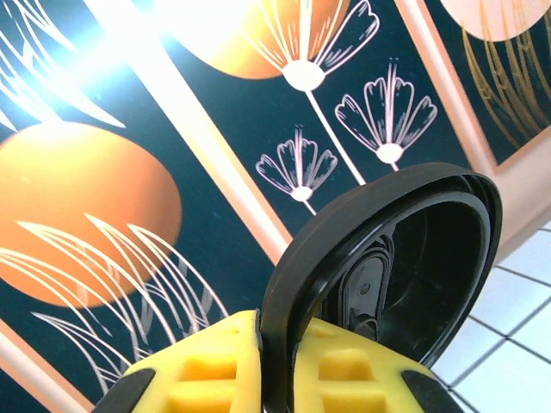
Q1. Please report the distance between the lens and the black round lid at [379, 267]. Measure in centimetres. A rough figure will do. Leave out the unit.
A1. 11

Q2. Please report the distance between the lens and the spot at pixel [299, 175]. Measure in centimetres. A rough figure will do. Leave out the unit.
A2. 48

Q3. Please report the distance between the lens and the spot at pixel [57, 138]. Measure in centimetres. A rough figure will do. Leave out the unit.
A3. 40

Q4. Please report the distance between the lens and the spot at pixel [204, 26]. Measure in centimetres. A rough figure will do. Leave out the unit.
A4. 42

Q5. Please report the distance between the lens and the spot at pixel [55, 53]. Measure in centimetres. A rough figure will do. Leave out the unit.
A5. 38

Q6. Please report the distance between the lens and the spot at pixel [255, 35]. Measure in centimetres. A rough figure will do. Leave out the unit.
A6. 43

